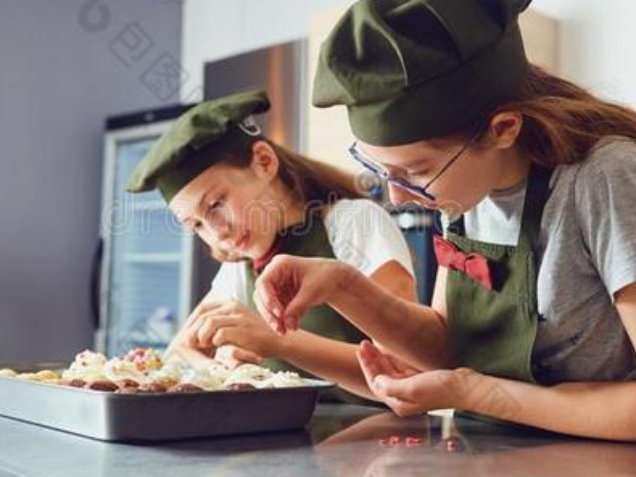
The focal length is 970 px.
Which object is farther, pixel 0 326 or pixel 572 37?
pixel 0 326

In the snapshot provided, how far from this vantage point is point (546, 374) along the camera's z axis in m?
1.18

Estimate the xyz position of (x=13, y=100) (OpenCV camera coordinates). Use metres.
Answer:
(-1.38, -0.62, 4.36)

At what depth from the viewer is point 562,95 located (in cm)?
115

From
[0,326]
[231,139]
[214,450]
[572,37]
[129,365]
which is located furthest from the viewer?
[0,326]

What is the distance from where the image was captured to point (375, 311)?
1278 mm

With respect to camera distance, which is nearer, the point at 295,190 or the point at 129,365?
the point at 129,365

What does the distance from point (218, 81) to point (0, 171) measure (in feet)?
3.52

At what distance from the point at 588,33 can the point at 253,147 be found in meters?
2.10

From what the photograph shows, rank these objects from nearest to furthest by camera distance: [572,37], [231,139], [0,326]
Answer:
[231,139]
[572,37]
[0,326]

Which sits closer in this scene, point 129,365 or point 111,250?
point 129,365

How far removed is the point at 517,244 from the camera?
3.81 feet

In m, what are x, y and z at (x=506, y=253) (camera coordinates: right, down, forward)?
(0.23, 0.02, 1.17)

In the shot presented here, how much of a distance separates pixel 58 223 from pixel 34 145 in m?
0.38

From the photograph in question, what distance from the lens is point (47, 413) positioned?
1.10 m

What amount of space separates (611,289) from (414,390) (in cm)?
24

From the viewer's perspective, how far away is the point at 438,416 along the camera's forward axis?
1356 mm

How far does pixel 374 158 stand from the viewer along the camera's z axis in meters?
1.12

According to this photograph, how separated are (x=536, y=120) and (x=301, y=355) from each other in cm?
52

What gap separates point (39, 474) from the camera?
0.82m

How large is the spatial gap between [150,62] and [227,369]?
12.6 ft

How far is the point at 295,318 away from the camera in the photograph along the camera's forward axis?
117cm

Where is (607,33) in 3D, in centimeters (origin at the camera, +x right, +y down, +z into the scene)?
(100, -71, 336)
